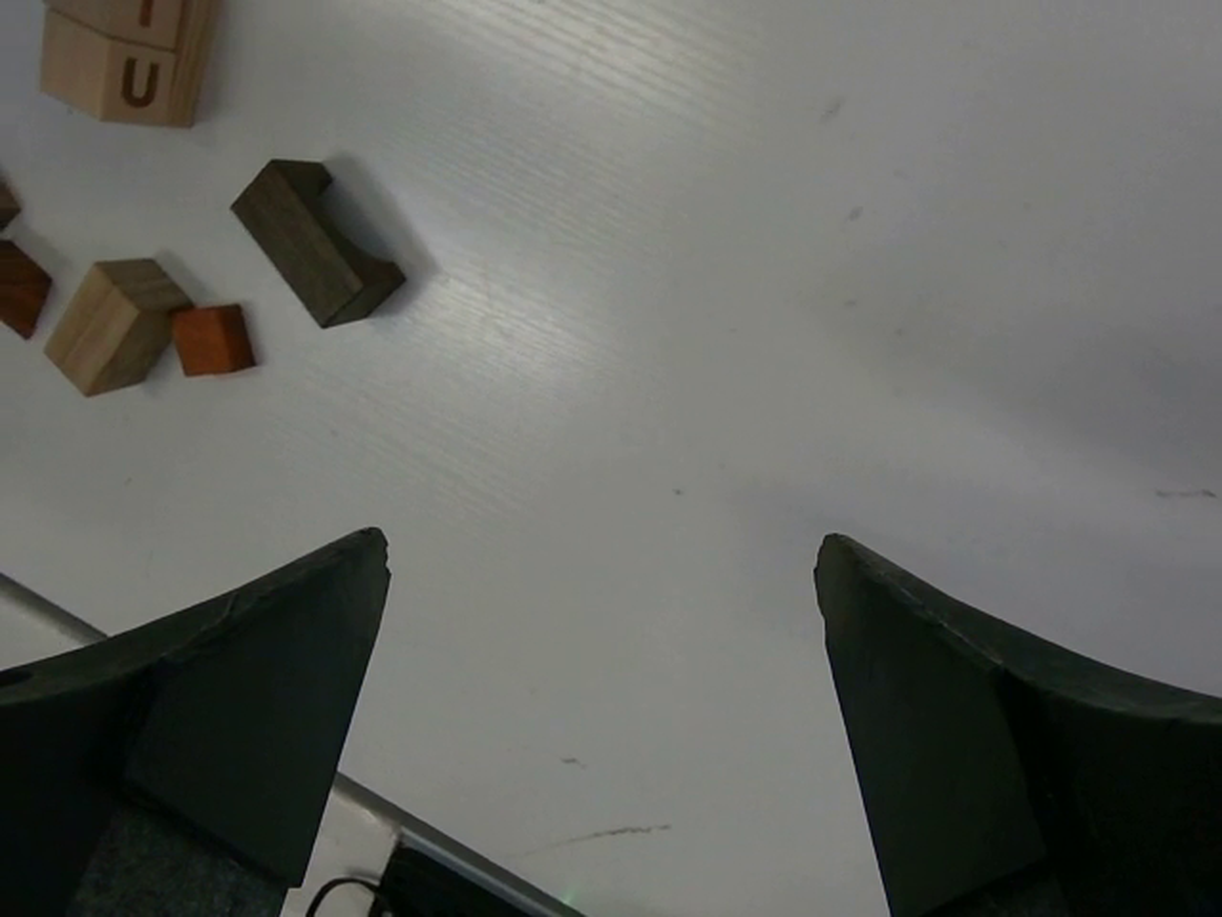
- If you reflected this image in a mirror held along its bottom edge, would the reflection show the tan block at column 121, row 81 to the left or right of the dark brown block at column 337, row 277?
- Left
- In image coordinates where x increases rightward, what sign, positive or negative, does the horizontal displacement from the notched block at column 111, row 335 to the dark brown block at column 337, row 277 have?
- Positive
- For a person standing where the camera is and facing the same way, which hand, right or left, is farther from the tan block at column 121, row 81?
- Right
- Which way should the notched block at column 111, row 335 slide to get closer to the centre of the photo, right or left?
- Right
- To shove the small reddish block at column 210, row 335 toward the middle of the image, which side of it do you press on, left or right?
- Left
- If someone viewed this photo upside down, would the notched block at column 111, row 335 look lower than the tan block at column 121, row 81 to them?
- No
